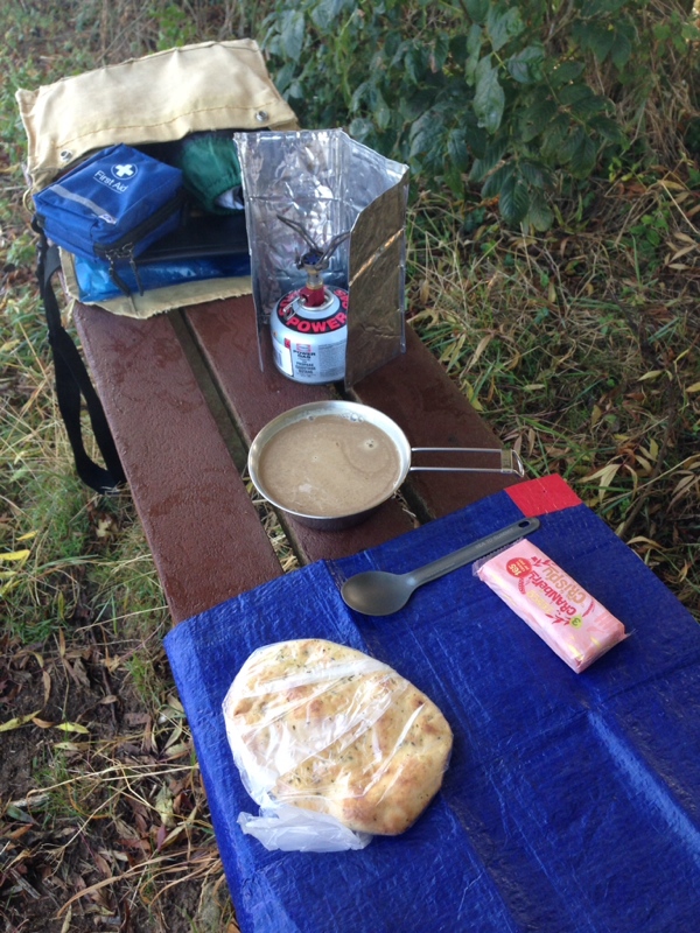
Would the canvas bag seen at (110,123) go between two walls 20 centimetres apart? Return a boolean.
false
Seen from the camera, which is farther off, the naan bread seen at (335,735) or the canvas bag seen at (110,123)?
canvas bag
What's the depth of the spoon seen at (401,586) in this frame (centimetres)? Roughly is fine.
87
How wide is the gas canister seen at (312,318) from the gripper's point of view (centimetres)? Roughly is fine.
7
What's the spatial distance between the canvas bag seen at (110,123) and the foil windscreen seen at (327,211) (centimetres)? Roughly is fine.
32
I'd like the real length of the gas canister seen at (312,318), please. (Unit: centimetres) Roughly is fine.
15
